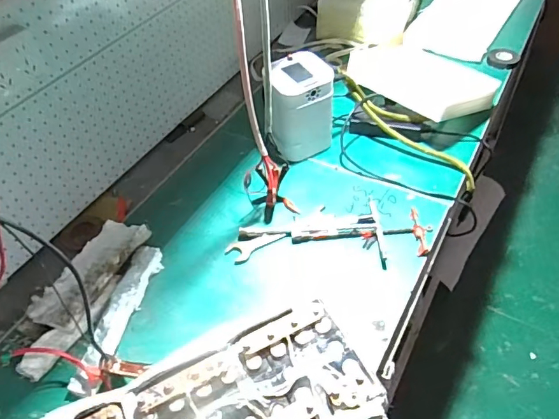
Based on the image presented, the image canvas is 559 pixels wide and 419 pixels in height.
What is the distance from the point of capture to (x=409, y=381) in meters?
1.42

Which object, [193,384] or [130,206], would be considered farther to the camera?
[130,206]

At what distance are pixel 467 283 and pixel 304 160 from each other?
89.5 centimetres

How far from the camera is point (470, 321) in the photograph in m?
1.59

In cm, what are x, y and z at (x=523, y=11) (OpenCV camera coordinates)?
(75.7, -61.6, 143.6)

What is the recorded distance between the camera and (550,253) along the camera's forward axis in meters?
1.76

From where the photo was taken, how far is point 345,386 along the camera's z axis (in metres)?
0.49

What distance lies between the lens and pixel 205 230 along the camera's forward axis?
963 mm

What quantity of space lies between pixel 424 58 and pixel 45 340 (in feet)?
3.72

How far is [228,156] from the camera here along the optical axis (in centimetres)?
107.3

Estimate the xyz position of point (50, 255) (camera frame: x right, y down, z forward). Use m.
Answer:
(-0.483, 0.097, 0.976)

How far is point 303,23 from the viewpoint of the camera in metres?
1.58

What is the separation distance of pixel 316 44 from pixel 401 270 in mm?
835

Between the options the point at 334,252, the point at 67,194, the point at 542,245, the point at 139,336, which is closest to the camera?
the point at 139,336

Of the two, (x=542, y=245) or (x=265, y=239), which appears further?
(x=542, y=245)

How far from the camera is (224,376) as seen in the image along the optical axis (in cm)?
51.4

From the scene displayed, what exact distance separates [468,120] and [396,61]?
300 mm

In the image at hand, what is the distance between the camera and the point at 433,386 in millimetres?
1443

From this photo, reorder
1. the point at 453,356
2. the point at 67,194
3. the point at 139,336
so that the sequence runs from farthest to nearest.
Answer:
1. the point at 453,356
2. the point at 67,194
3. the point at 139,336

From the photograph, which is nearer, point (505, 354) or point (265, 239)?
point (265, 239)

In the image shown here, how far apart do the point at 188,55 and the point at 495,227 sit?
1.27m

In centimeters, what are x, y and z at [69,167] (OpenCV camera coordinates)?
(-44.9, -9.1, 98.9)

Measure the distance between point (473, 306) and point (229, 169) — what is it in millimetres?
1052
